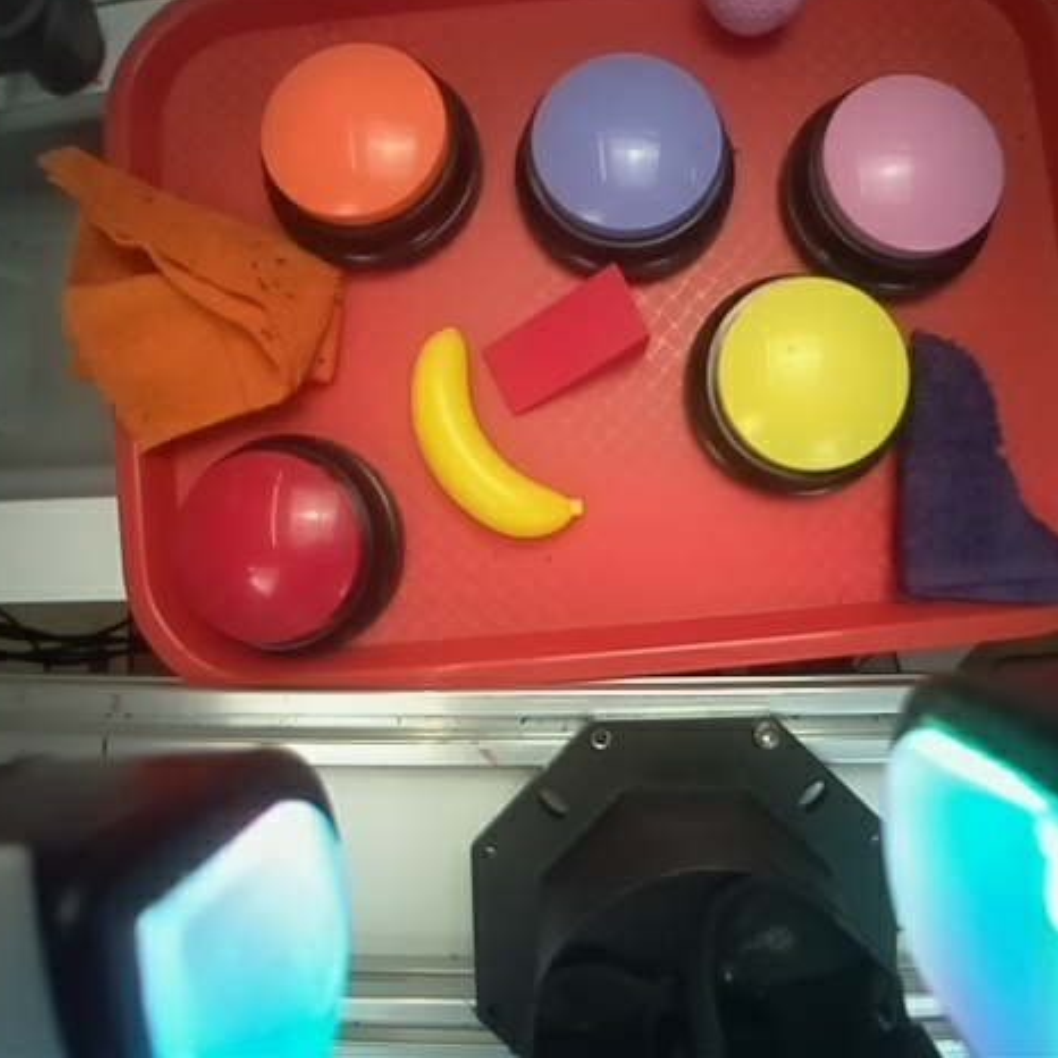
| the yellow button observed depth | 27.9 centimeters |
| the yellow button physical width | 7.6 centimeters |
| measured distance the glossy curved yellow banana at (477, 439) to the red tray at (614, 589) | 8.1 centimeters |
